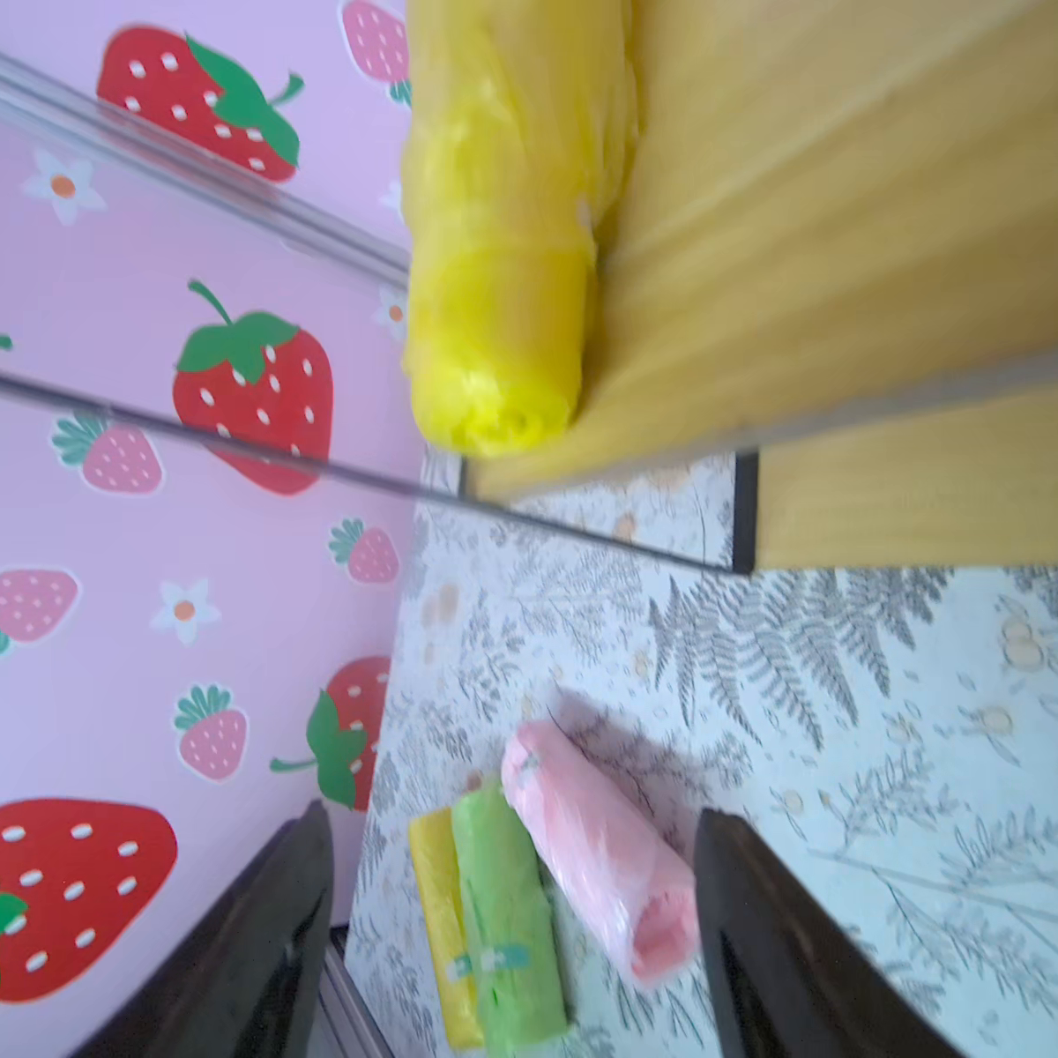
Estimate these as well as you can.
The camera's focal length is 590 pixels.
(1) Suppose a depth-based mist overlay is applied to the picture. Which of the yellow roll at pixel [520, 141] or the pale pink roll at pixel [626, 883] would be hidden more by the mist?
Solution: The pale pink roll.
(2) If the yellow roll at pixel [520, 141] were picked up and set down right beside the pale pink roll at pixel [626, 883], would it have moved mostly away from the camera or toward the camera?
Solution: Away from the camera.
